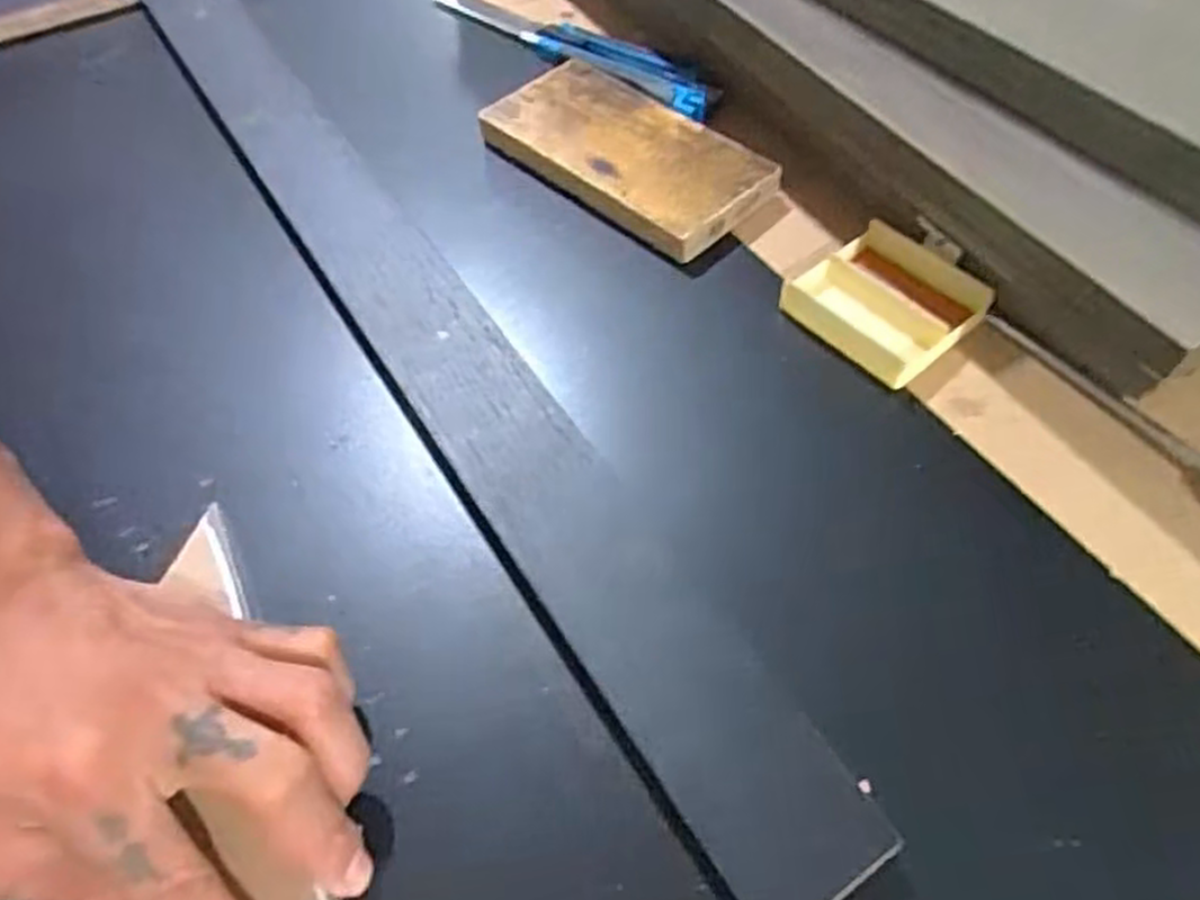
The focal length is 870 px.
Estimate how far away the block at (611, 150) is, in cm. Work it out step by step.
Opposite edges: (509, 94), (743, 224)
Physical span: about 14.4 cm
Span in the image = sqrt((743 - 509)^2 + (224 - 94)^2) = 268 px
Depth = focal length * physical span / span in the image = 870 * 14.4 / 268 = 46.7 cm
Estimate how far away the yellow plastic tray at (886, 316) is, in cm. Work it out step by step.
Opposite edges: (822, 257), (951, 349)
Physical span: about 7.4 cm
Span in the image = sqrt((951 - 822)^2 + (349 - 257)^2) = 158 px
Depth = focal length * physical span / span in the image = 870 * 7.4 / 158 = 40.7 cm
